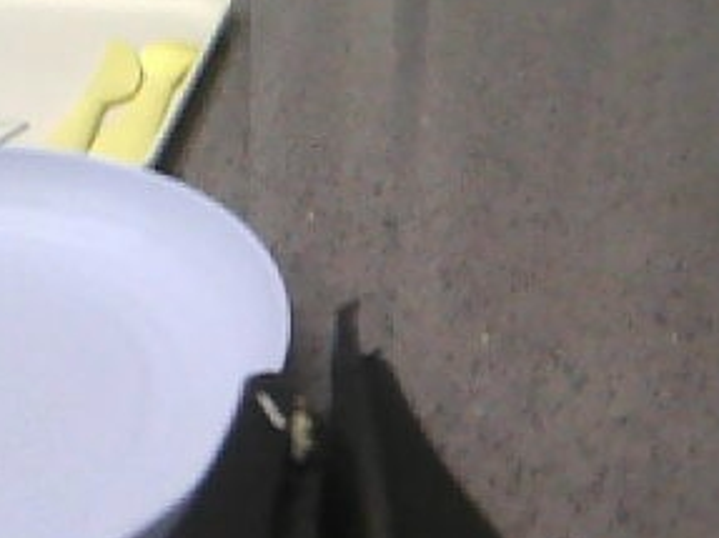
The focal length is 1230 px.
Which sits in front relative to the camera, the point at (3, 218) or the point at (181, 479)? the point at (181, 479)
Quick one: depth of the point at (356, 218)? 44.2 centimeters
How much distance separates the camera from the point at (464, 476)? 31.7 centimeters
